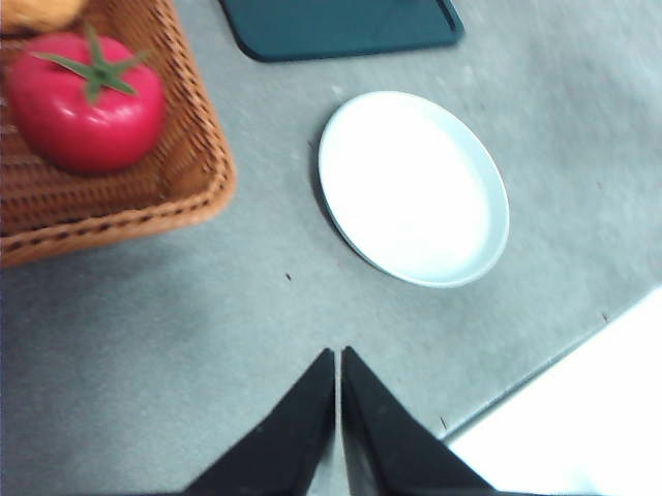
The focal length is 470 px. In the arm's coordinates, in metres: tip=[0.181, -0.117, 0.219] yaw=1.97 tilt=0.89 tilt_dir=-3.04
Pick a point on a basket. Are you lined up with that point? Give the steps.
Basket: at (56, 212)
Going straight down, the gripper lands at: (228, 439)
Error right in the image ≈ -0.122 m
Error up in the image ≈ 0.124 m
Image right, in the arm's axes = (cos(yaw), sin(yaw)) = (cos(1.97), sin(1.97)) = (-0.389, 0.921)
Image up, in the arm's axes = (-sin(yaw), cos(yaw)) = (-0.921, -0.389)
Move = error right × image right + error up × image up = -0.122 × (-0.389, 0.921) + 0.124 × (-0.921, -0.389) = (-0.067, -0.161) m
New position = tip + move = (0.181, -0.117) + (-0.067, -0.161) = (0.114, -0.278) m
Distance to move = √((-0.067)² + (-0.161)²) = 0.174 m
Lined up (within 0.02 m)? 0.174 ≥ 0.02, so no
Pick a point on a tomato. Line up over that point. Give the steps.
Tomato: at (84, 98)
Going straight down, the gripper lands at: (228, 439)
Error right in the image ≈ -0.106 m
Error up in the image ≈ 0.155 m
Image right, in the arm's axes = (cos(yaw), sin(yaw)) = (cos(1.97), sin(1.97)) = (-0.389, 0.921)
Image up, in the arm's axes = (-sin(yaw), cos(yaw)) = (-0.921, -0.389)
Move = error right × image right + error up × image up = -0.106 × (-0.389, 0.921) + 0.155 × (-0.921, -0.389) = (-0.102, -0.158) m
New position = tip + move = (0.181, -0.117) + (-0.102, -0.158) = (0.079, -0.275) m
Distance to move = √((-0.102)² + (-0.158)²) = 0.188 m
Lined up to begin with (within 0.02 m)? 0.188 ≥ 0.02, so no
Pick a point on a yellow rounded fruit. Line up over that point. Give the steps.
Yellow rounded fruit: at (24, 16)
Going straight down, the gripper lands at: (228, 439)
Error right in the image ≈ -0.161 m
Error up in the image ≈ 0.232 m
Image right, in the arm's axes = (cos(yaw), sin(yaw)) = (cos(1.97), sin(1.97)) = (-0.389, 0.921)
Image up, in the arm's axes = (-sin(yaw), cos(yaw)) = (-0.921, -0.389)
Move = error right × image right + error up × image up = -0.161 × (-0.389, 0.921) + 0.232 × (-0.921, -0.389) = (-0.151, -0.239) m
New position = tip + move = (0.181, -0.117) + (-0.151, -0.239) = (0.030, -0.356) m
Distance to move = √((-0.151)² + (-0.239)²) = 0.283 m
Lined up to begin with (within 0.02 m)? 0.283 ≥ 0.02, so no
